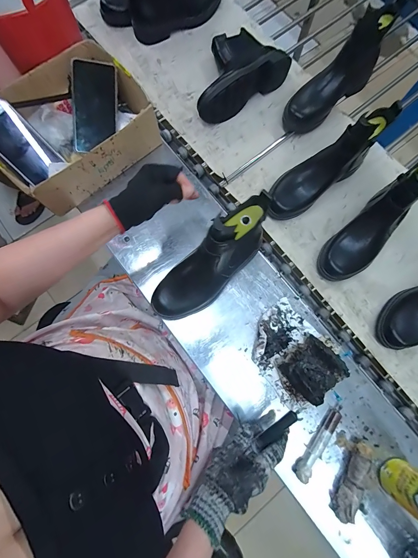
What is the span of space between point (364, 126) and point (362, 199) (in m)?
0.18

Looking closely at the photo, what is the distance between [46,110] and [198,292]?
0.43 meters

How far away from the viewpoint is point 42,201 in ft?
1.62

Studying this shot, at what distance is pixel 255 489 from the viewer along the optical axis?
380mm

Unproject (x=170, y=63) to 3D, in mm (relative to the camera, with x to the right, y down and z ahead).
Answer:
(-92, -518, 663)

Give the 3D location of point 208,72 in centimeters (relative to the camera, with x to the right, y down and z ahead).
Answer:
(0.0, -49.2, 65.8)

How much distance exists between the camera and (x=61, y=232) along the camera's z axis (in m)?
0.35

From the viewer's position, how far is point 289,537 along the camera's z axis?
51.80 inches

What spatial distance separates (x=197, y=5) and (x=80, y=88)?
399 mm

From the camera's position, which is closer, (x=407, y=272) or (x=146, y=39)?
(x=407, y=272)

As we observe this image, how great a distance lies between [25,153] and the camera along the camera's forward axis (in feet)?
1.66

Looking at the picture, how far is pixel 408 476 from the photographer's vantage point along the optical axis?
0.41 m

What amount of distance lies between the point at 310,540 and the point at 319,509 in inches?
45.27

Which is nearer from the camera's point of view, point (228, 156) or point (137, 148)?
point (137, 148)

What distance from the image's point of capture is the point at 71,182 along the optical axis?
49.0 centimetres

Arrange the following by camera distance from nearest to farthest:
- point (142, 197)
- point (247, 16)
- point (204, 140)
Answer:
point (142, 197) < point (204, 140) < point (247, 16)

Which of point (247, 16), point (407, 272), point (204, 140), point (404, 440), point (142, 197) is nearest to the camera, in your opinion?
point (142, 197)

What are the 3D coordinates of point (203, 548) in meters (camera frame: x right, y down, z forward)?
(-0.007, 0.335, 0.343)

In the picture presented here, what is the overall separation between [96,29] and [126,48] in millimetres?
104

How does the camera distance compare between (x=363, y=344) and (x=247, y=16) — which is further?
(x=247, y=16)

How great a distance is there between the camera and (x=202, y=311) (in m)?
0.54

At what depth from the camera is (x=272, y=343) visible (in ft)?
1.65

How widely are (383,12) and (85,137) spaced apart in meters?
0.62
